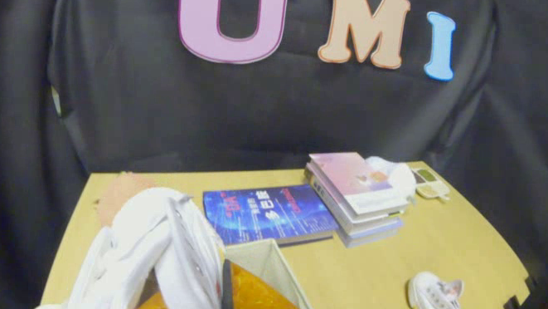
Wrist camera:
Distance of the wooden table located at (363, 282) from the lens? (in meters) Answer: 0.451 m.
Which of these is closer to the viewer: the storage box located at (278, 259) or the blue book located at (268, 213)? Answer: The storage box.
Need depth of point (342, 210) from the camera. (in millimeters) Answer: 550 mm.
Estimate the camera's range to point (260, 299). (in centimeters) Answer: 10.2 cm.
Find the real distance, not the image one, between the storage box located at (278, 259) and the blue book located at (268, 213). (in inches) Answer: 9.8 in.
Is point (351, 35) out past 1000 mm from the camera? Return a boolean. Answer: False
